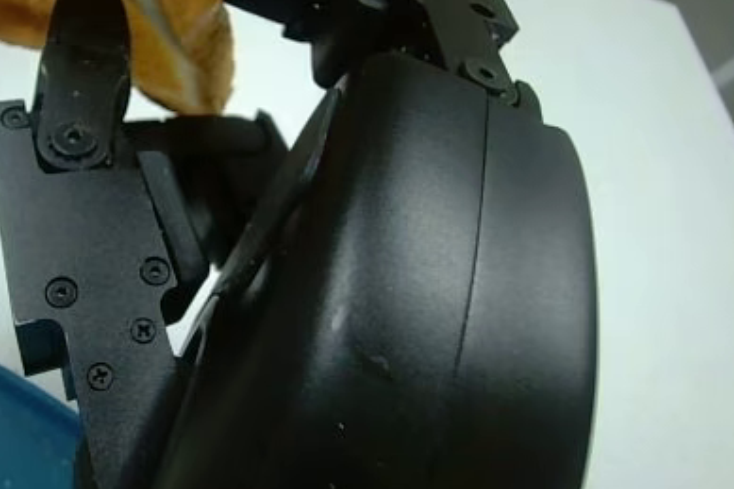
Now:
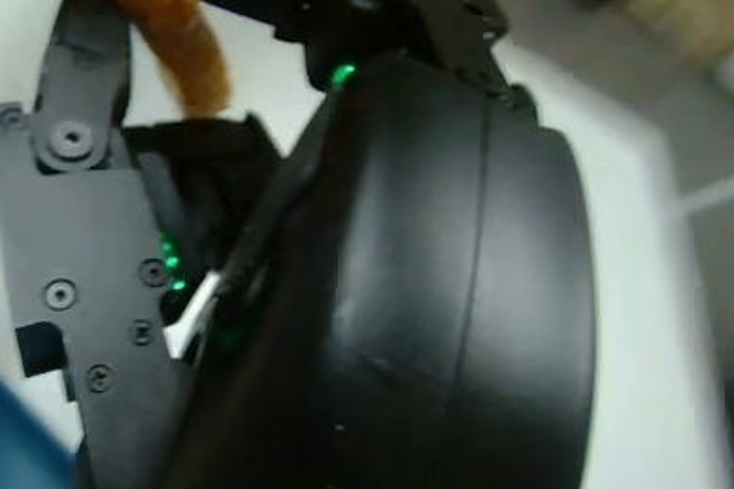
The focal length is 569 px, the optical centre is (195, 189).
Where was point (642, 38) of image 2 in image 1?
out of view
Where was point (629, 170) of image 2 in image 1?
[657, 30]
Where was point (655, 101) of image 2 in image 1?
out of view
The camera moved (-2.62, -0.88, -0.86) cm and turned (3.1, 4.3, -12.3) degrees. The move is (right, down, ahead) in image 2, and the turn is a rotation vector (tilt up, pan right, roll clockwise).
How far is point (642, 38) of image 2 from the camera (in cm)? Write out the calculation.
Same point in image 1: out of view, so can't triangulate
Depth by eye ≈ 270.1 cm
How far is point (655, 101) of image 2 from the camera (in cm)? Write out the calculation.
Same point in image 1: out of view, so can't triangulate
Depth by eye ≈ 246.5 cm
